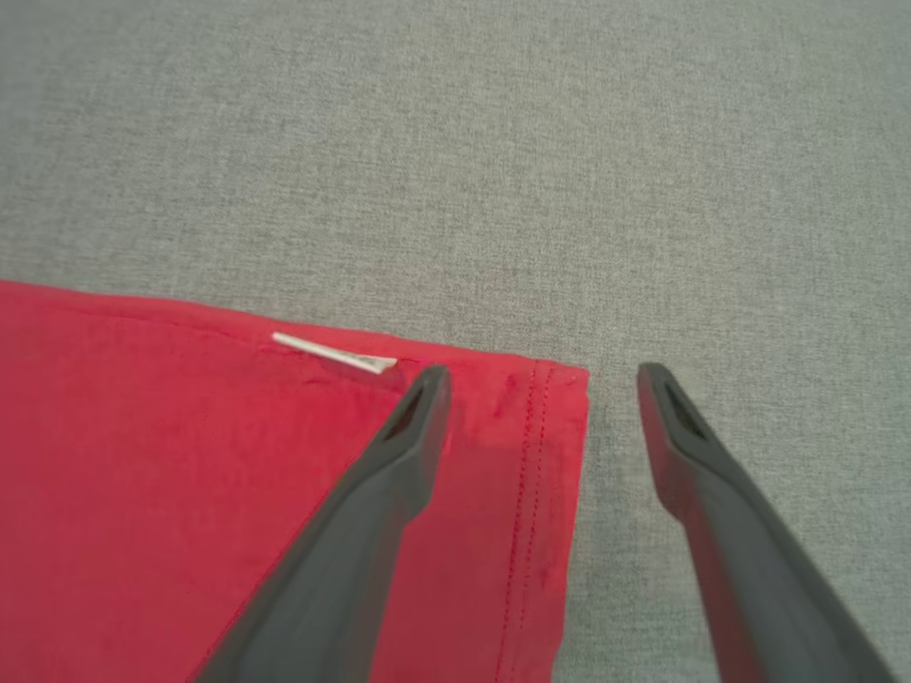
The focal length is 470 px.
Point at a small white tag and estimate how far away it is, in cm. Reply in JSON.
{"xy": [371, 363], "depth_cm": 14.5}
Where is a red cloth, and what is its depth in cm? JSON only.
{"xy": [139, 437], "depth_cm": 13.6}
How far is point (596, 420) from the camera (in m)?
0.16
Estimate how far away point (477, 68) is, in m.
0.19
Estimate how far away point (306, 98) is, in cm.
17.2
